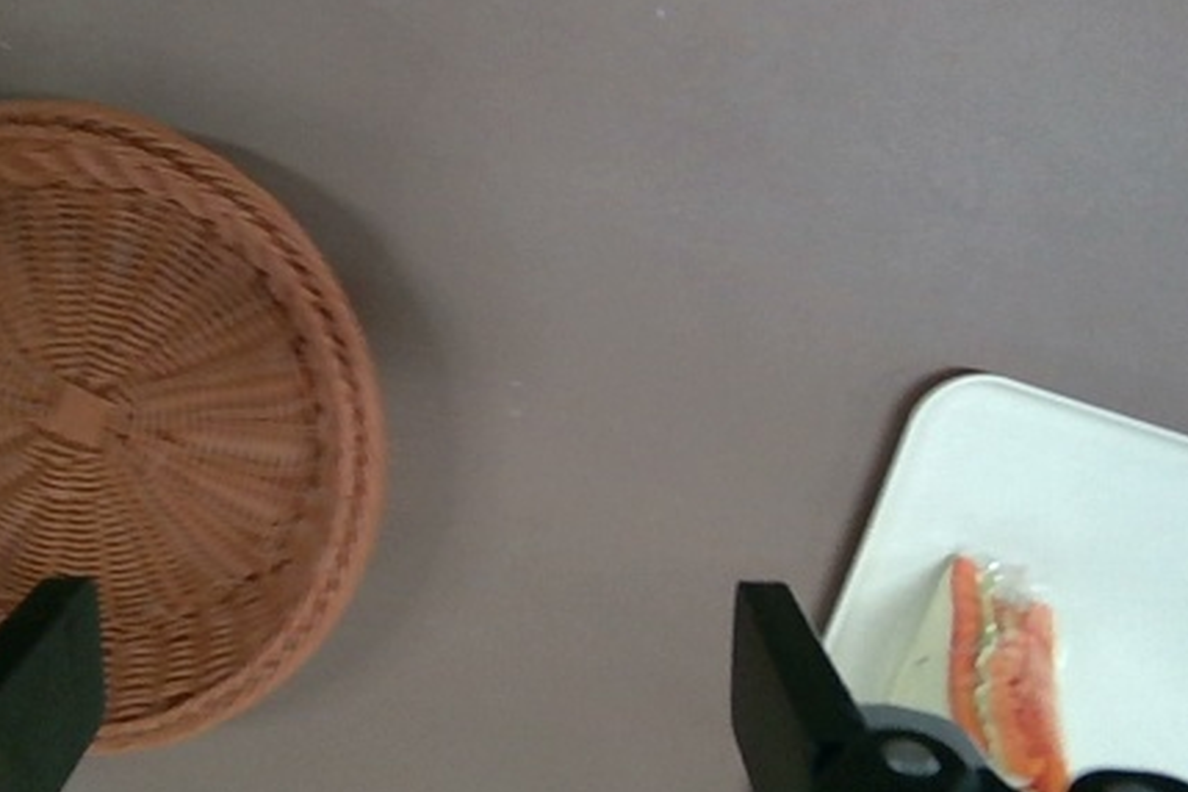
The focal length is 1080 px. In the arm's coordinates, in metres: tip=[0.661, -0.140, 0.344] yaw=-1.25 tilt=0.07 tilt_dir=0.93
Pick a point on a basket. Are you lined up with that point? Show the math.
Basket: at (40, 344)
Where the gripper would land: (505, 279)
Gap right in the picture ≈ -0.216 m
Gap up in the picture ≈ -0.026 m
Picture right, in the arm's axes = (cos(yaw), sin(yaw)) = (cos(-1.25), sin(-1.25)) = (0.315, -0.949)
Picture up, in the arm's axes = (-sin(yaw), cos(yaw)) = (0.949, 0.315)
Move = gap right * picture right + gap up * picture up = -0.216 * (0.315, -0.949) + (-0.026) * (0.949, 0.315) = (-0.093, 0.197) m
Target = tip + move = (0.661, -0.140) + (-0.093, 0.197) = (0.568, 0.057) m
Distance to move = sqrt((-0.093)^2 + 0.197^2) = 0.218 m
Lined up (within 0.02 m)? 0.218 >= 0.02, so no
